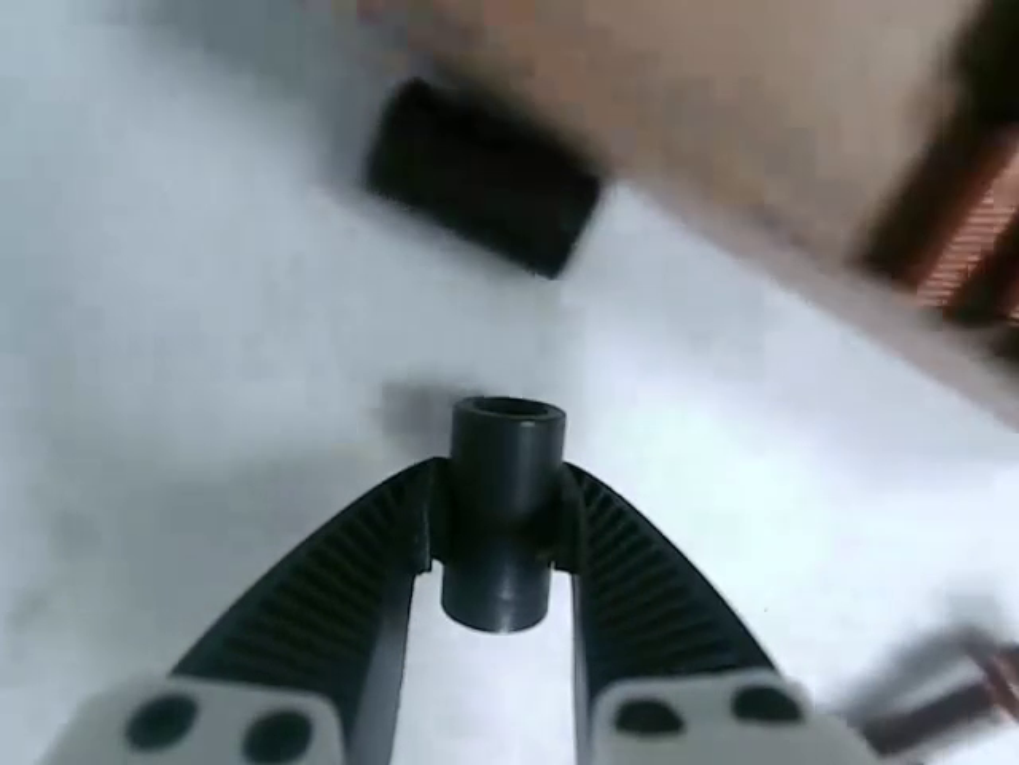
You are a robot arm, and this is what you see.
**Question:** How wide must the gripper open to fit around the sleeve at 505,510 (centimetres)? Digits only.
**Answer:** 1.8

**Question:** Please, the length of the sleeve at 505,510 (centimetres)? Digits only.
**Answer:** 4.0

